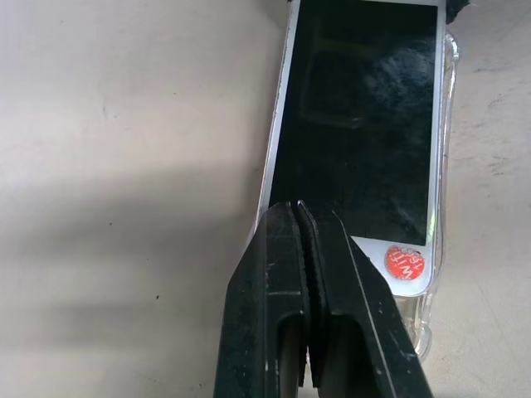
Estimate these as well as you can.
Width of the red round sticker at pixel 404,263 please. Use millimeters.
It's about 11 millimeters across.
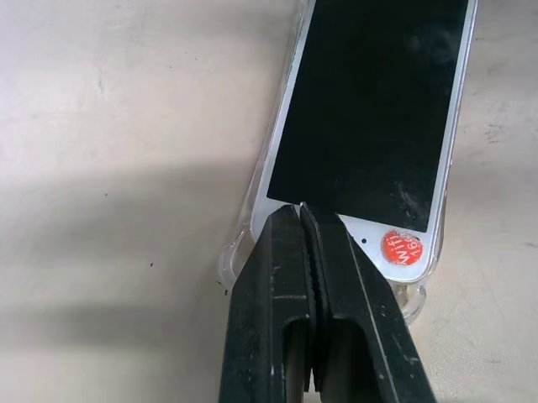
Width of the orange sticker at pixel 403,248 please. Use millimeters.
It's about 11 millimeters across.
